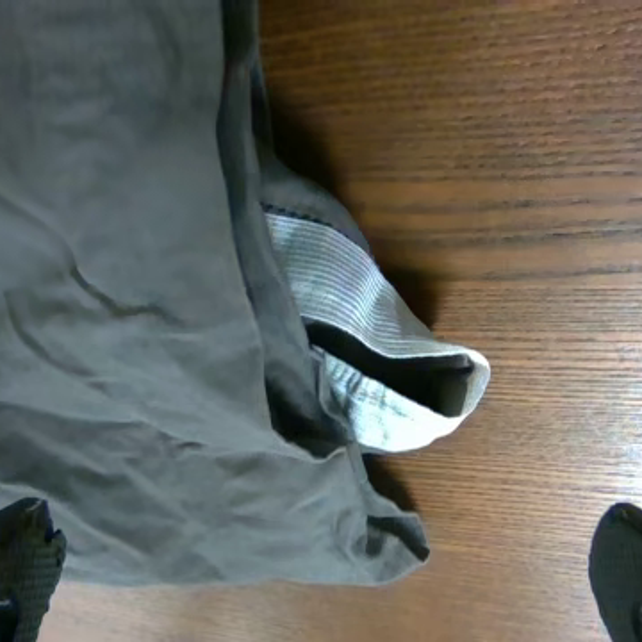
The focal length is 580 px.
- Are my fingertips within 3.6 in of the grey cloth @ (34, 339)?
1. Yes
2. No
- 2
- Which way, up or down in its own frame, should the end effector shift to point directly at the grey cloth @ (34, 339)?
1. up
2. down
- 2
